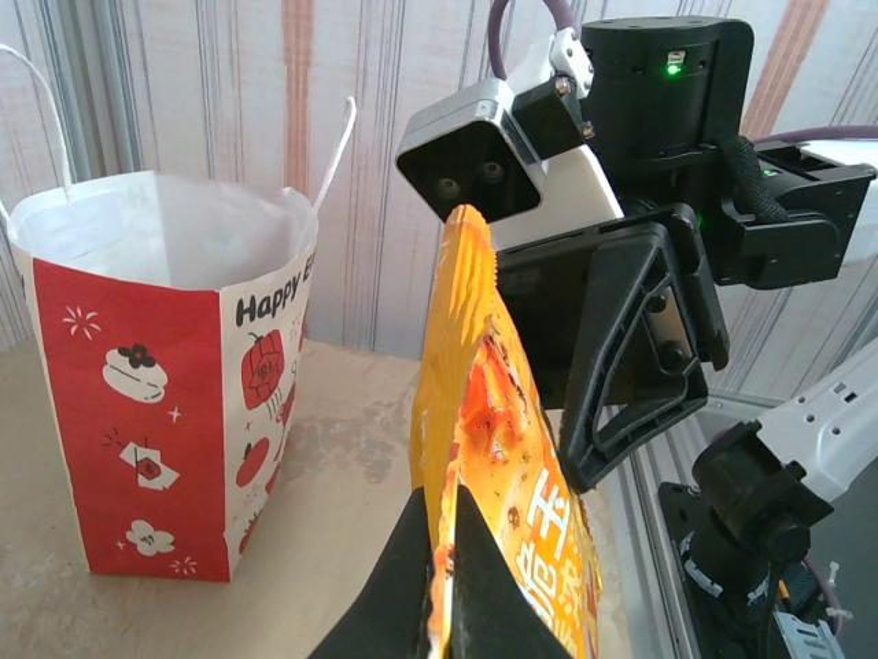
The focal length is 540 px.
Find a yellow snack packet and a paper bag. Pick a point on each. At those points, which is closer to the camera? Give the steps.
Yellow snack packet: at (480, 431), depth: about 11.1 cm
Paper bag: at (169, 397), depth: about 32.9 cm
Depths: 11.1 < 32.9
Answer: yellow snack packet
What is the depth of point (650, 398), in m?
0.182
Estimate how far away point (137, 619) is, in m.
0.389
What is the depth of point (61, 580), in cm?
40.7
